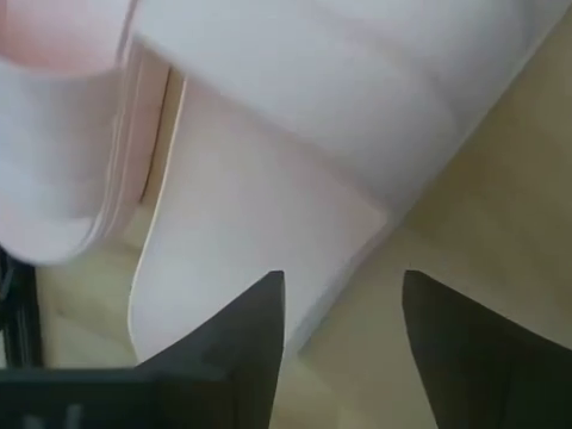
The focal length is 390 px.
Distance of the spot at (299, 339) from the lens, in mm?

173 mm

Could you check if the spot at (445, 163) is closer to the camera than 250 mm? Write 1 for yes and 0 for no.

1

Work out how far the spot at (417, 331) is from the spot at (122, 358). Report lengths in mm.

506 mm

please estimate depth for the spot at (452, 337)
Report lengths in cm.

7.5 cm

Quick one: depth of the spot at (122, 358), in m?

0.508 m

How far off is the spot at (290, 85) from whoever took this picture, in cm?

12.1 cm

